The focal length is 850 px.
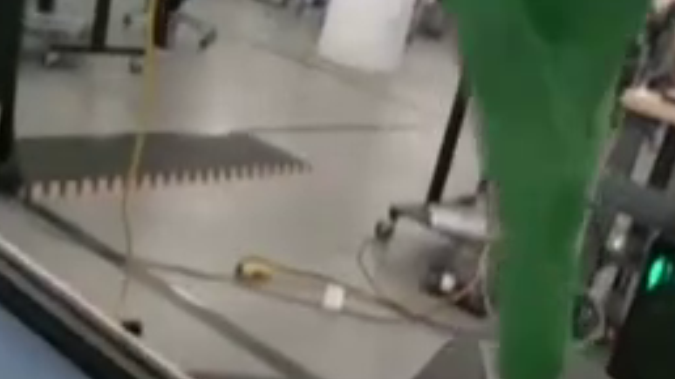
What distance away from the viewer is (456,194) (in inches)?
147.77

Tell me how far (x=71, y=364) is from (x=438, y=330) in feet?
7.566

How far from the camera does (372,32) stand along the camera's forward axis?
4991 millimetres

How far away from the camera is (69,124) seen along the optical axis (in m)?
3.698

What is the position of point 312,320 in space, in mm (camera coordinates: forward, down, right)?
(2560, 397, -68)

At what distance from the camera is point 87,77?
14.596ft

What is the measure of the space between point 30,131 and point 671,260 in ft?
8.111

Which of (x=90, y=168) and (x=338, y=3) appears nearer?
(x=90, y=168)

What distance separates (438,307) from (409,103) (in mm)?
2469

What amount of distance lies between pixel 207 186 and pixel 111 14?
1.636 meters

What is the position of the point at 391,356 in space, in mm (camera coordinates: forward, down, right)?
(2453, 491, 162)

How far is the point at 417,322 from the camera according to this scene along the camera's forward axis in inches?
106.52

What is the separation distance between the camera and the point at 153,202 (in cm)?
312.8

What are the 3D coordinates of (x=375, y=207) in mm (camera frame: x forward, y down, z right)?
(3661, 83, 174)

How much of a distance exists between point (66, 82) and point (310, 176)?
4.361 ft

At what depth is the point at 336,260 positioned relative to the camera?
3.036m

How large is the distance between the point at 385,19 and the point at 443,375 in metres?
4.986

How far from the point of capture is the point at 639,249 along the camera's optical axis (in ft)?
9.131

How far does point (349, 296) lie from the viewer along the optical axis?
278.6cm
